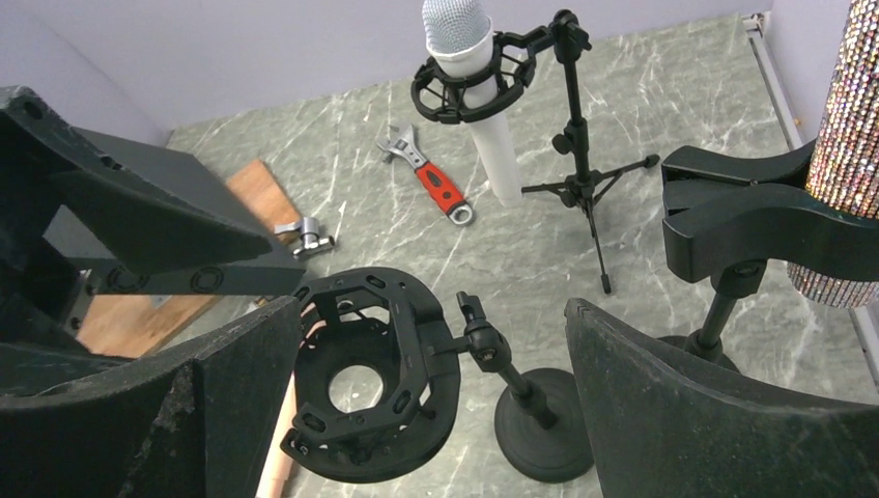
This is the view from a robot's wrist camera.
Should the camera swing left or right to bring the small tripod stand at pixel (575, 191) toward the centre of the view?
right
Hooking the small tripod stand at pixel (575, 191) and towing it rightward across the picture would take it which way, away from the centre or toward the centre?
away from the centre
